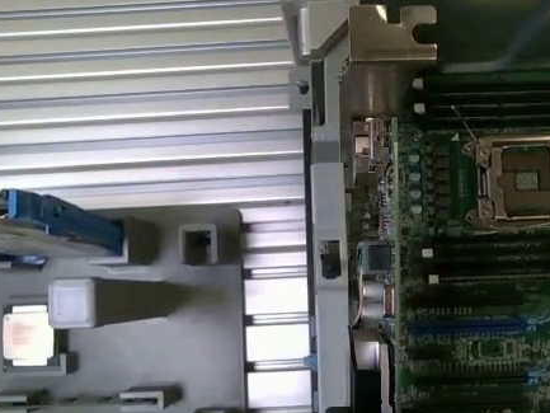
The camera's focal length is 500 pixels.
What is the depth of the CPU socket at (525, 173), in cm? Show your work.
Actual size ≈ 7.1 cm
Edges: (525, 136), (525, 223)
Apparent size = 223 − 136 = 87 px
Depth = focal length × actual size / apparent size = 500 × 7.1 / 87 = 40.8 cm
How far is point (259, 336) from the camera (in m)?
0.425
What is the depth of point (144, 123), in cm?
43.5
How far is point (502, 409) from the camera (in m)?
0.397
